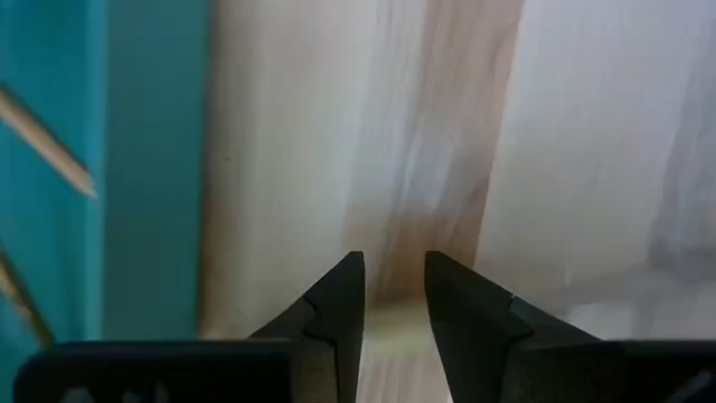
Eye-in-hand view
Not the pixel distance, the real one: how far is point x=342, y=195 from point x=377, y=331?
around 4.7 cm
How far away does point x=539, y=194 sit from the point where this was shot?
around 10.4 cm
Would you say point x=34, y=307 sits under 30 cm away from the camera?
yes
